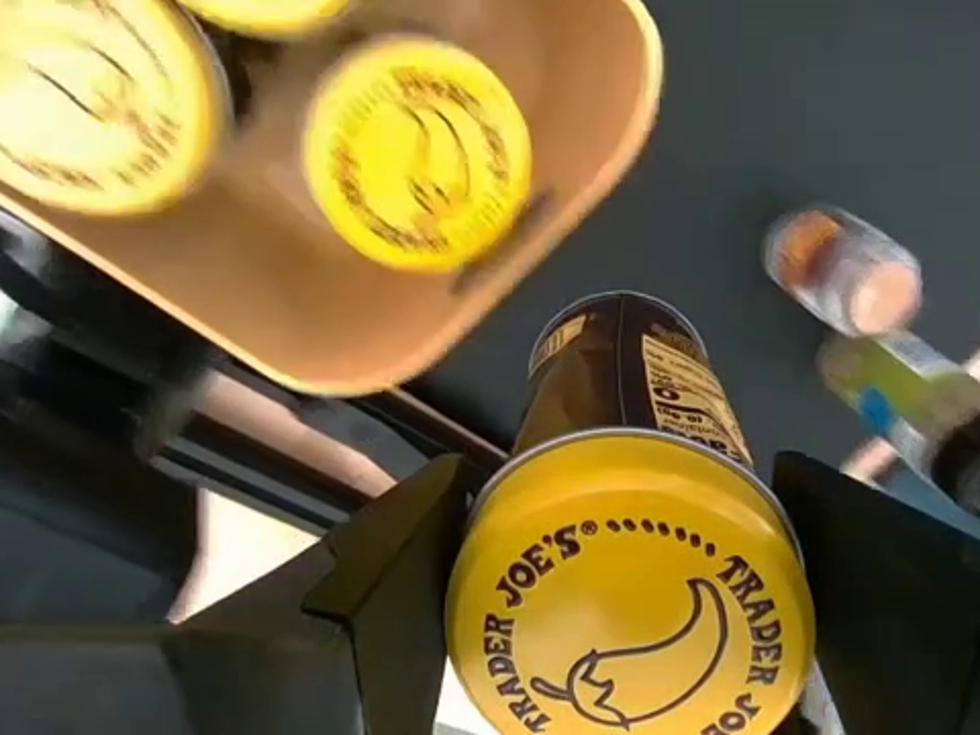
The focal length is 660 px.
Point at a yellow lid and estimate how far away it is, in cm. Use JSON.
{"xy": [629, 603], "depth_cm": 8.1}
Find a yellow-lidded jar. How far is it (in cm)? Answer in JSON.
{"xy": [415, 164], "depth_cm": 14.3}
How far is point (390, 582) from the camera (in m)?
0.069
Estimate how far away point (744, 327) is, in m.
0.312
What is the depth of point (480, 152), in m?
0.148
